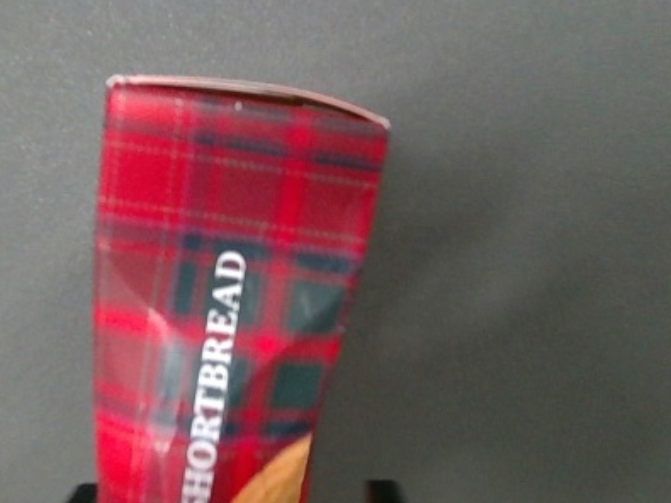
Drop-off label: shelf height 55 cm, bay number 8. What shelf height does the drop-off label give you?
55 cm
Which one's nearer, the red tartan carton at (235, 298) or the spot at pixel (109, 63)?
red tartan carton at (235, 298)
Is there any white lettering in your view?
Yes, there is white lettering on the packaging.
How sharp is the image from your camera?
Slightly soft and grainy
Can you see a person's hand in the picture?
No, there is no hand in the picture.
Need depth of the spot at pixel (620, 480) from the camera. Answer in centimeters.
22.3
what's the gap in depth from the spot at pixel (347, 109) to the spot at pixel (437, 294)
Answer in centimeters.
2.7
